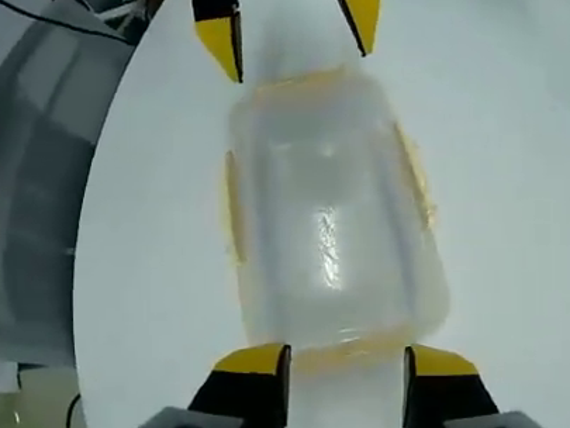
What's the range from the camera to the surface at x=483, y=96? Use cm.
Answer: That's 24.4 centimetres.
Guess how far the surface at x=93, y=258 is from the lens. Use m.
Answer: 0.262 metres, roughly.
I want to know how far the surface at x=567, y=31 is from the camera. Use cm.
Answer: 25.9 centimetres from the camera.
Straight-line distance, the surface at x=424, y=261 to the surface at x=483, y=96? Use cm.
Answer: ~19.4 centimetres
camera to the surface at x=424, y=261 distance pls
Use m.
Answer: Approximately 0.209 metres.
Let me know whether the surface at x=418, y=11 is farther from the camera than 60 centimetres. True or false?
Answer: False.
